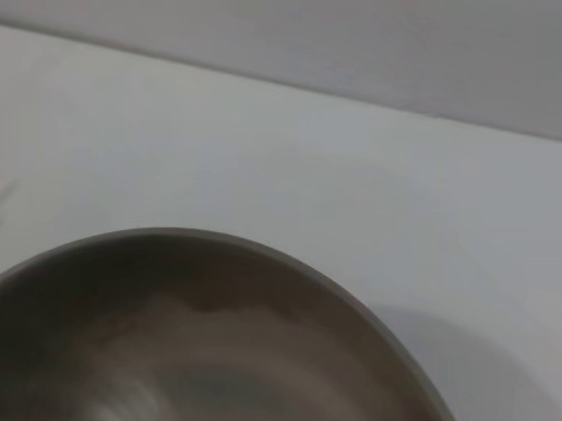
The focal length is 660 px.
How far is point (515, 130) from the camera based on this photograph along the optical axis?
1.346ft

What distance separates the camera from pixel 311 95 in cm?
44.3

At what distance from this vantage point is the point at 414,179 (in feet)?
1.294

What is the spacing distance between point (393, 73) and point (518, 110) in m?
0.079

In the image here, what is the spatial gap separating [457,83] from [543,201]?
0.282ft

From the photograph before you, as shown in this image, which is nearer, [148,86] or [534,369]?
[534,369]

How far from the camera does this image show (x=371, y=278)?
0.356 metres

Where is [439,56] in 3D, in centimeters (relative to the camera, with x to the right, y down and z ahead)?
(9.2, -9.0, 38.2)

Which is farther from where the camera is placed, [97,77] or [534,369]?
[97,77]

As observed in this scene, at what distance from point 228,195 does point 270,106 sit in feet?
0.257

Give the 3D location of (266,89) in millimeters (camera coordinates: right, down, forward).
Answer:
(-10, -82, 449)

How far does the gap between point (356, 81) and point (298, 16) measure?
0.187ft

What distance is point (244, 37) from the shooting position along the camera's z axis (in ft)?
1.394

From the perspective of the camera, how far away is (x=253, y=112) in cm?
43.8

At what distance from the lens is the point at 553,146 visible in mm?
399

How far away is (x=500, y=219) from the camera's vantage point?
372mm

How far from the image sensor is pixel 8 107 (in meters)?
0.462

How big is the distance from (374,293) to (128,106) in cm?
21.6

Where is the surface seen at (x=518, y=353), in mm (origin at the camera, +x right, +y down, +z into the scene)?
(118, 71, 326)

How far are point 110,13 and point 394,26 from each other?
0.648 feet
